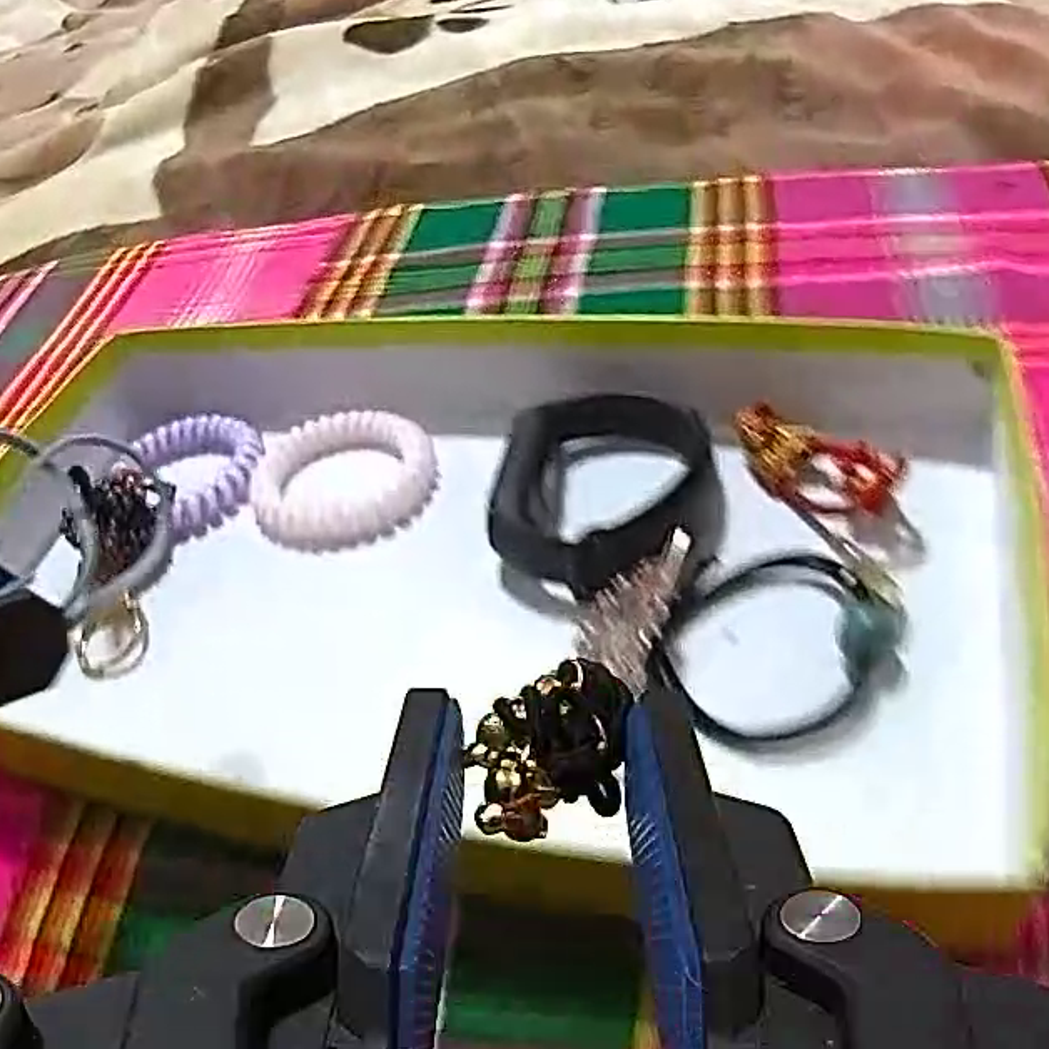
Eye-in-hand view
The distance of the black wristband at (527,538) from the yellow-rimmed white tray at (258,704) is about 7.7 cm.
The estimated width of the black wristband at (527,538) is 5.7 cm.
